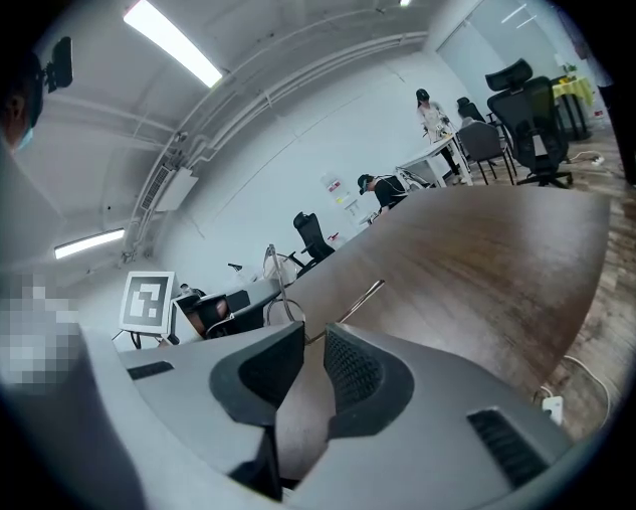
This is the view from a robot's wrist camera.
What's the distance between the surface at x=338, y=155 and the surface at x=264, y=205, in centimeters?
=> 146 cm
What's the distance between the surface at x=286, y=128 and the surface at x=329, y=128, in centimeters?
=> 69 cm
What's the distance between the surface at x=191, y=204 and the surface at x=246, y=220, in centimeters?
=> 135 cm
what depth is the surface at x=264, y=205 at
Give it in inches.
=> 95 in
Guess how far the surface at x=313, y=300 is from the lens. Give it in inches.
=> 21 in
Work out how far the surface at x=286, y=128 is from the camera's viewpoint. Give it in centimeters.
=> 202 cm
